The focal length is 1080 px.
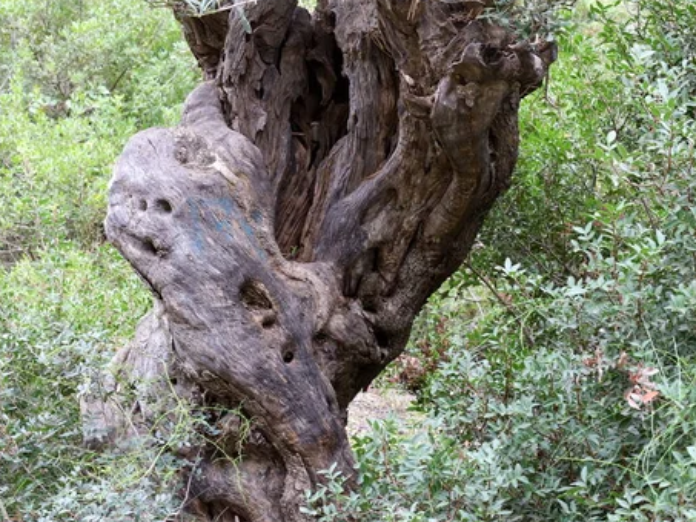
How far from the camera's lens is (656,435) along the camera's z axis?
3.04m

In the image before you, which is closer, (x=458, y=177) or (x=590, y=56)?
(x=458, y=177)

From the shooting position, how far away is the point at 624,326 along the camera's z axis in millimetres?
3377

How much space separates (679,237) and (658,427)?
1.91ft

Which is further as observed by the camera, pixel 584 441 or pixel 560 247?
pixel 560 247

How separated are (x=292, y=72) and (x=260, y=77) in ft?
0.51

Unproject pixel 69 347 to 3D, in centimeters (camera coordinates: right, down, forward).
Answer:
(-103, 32, 400)

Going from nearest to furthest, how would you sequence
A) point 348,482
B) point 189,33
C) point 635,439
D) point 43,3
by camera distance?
point 635,439, point 348,482, point 189,33, point 43,3

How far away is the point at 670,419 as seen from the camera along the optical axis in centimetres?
311

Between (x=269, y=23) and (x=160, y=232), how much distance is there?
1.14 m

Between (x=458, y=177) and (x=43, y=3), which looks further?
(x=43, y=3)

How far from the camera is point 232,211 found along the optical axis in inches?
159

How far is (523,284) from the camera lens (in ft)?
14.1

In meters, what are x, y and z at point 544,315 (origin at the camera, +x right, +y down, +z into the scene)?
(0.68, 0.19, 3.75)

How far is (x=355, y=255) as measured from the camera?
4.36 m

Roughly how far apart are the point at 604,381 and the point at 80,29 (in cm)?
700

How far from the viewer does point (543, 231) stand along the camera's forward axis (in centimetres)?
510

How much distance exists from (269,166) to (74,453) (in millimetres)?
1408

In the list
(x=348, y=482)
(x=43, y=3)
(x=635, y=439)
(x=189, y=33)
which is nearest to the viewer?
(x=635, y=439)

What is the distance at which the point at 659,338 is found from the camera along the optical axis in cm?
333

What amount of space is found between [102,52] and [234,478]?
21.1ft

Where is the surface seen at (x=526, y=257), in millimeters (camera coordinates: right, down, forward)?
(840, -18, 5124)

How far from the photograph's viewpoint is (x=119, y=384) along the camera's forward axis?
4196mm
